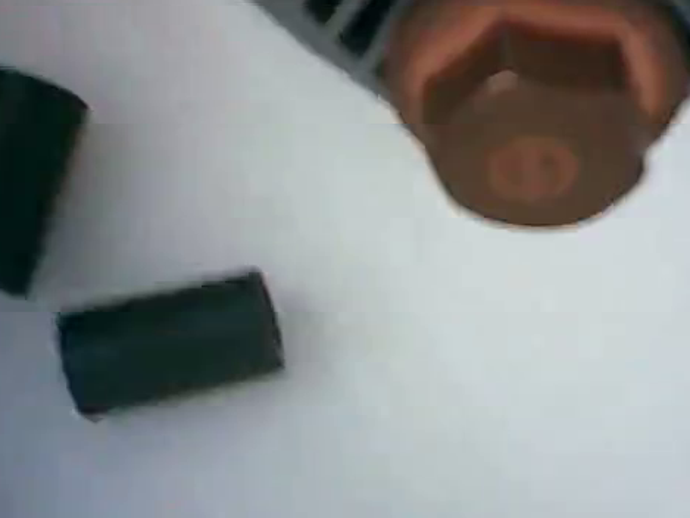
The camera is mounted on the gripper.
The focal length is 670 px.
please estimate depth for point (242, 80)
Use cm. 24cm
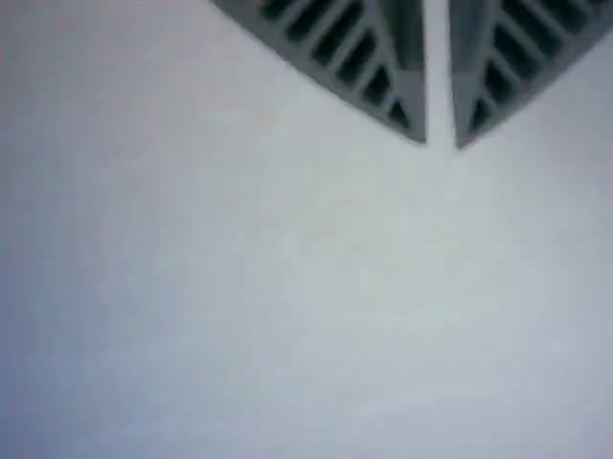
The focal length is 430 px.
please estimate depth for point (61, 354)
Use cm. 16cm
